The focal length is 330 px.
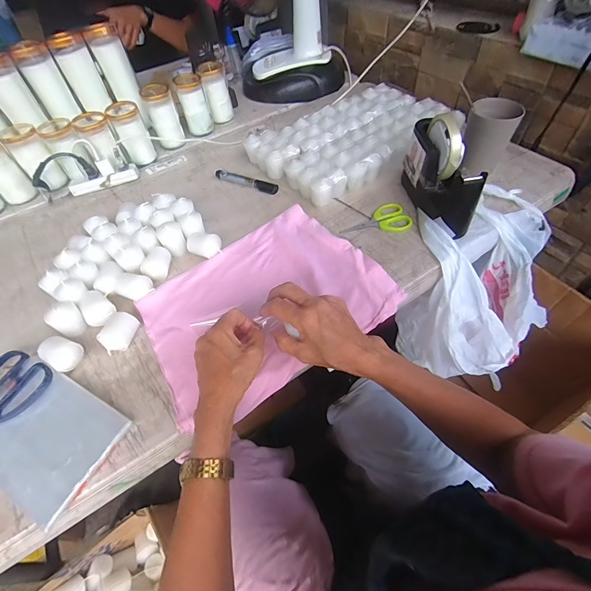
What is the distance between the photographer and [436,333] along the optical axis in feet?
1.732

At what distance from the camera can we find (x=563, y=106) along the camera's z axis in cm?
62.0

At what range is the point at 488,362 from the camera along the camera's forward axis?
522 millimetres

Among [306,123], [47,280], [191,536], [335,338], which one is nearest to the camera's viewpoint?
[191,536]

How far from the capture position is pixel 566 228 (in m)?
0.720

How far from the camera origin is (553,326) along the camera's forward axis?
2.360ft

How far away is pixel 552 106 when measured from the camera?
64.2 cm

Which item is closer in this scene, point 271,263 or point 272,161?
point 271,263

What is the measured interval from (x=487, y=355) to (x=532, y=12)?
2.241 feet

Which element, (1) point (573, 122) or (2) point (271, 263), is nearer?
(2) point (271, 263)

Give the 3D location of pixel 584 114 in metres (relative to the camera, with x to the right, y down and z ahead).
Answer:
(0.547, -0.343, 0.619)

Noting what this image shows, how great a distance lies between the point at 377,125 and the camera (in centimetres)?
66.9

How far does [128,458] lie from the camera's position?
1.179ft

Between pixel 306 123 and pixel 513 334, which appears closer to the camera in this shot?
pixel 513 334

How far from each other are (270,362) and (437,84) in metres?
0.863

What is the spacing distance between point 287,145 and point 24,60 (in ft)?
1.866

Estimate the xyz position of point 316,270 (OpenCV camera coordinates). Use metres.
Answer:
(0.031, -0.038, 0.486)

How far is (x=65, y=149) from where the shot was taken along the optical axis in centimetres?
67.2

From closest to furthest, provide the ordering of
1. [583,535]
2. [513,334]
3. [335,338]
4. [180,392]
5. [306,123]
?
[583,535], [335,338], [180,392], [513,334], [306,123]

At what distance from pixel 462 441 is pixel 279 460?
0.298m

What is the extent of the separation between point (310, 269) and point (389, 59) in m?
0.816

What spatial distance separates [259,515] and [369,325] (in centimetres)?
28.1

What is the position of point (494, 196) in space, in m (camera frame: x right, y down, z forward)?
(0.337, -0.168, 0.554)
